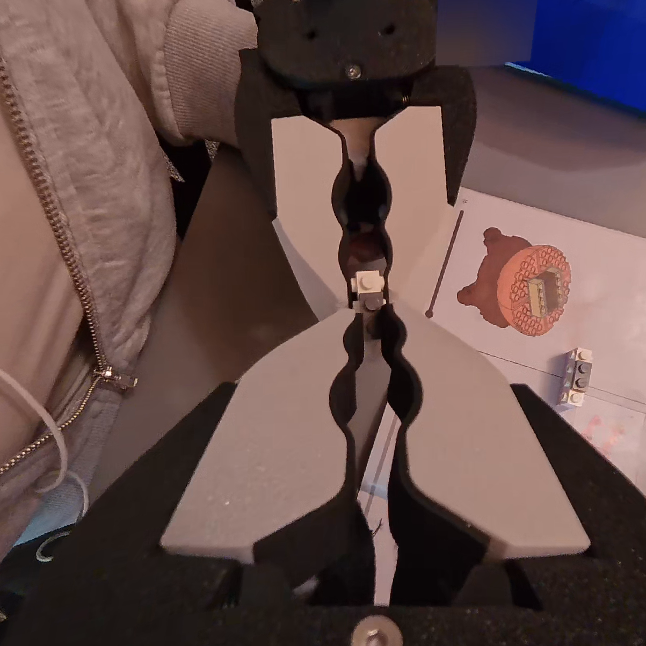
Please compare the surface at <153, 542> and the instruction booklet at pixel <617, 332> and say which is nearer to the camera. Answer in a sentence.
Pretty sure it's the surface at <153, 542>.
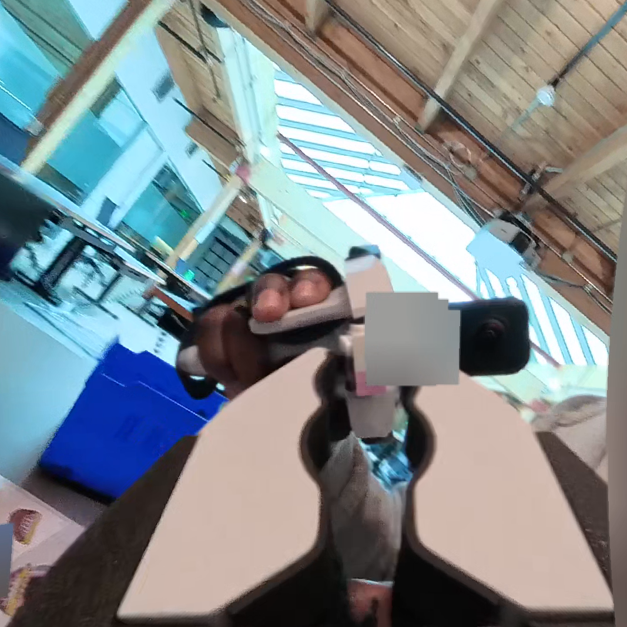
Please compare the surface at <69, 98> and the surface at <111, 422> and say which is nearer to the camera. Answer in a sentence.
Pretty sure it's the surface at <111, 422>.
